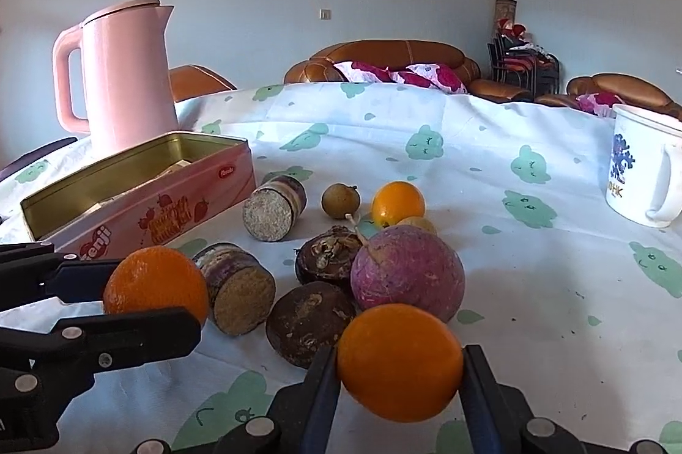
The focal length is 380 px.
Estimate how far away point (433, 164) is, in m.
0.374
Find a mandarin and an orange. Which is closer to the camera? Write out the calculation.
Mandarin: at (397, 200), depth ≈ 24.3 cm
Orange: at (400, 360), depth ≈ 10.0 cm
Comparison: 10.0 < 24.3
Closer: orange
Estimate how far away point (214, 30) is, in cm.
201.9
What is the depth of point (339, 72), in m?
2.423
